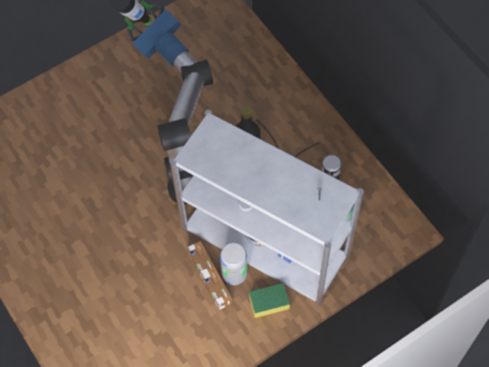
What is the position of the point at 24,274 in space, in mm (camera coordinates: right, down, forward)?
(-625, 259, 2730)

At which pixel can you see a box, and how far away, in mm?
(210, 275), 2678 mm

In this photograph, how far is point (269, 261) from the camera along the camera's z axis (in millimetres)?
2720

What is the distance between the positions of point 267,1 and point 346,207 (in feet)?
3.950

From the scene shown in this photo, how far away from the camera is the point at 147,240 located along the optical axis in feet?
9.093

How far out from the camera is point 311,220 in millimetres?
2336

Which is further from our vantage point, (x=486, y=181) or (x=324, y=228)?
(x=486, y=181)

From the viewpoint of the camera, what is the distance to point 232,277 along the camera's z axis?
2646 millimetres

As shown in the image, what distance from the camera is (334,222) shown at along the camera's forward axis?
2.333 m

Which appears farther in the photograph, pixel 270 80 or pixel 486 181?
pixel 270 80

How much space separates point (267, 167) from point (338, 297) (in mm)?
499

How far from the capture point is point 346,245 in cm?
266.4

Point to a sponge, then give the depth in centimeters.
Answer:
(269, 300), 264.4 centimeters

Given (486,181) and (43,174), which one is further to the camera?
(43,174)

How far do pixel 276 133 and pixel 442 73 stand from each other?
23.73 inches

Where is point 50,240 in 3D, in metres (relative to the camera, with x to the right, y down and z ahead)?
(-0.560, 0.164, 2.777)

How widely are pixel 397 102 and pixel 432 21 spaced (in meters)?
0.458

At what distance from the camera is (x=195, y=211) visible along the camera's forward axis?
9.164 feet

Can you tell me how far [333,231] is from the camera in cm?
232.2
